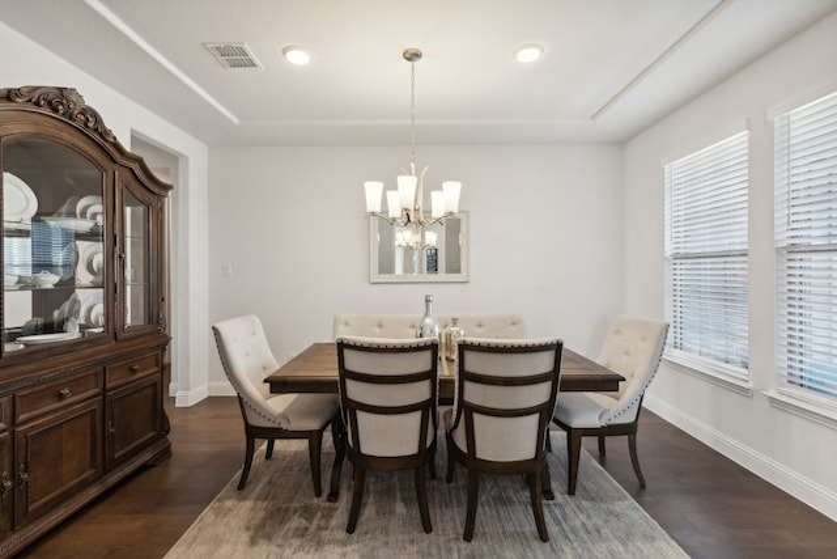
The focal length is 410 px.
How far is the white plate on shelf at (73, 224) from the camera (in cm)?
212.7
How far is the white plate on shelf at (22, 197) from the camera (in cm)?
184.0
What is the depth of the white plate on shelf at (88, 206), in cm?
217.8
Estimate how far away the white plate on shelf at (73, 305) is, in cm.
211.7
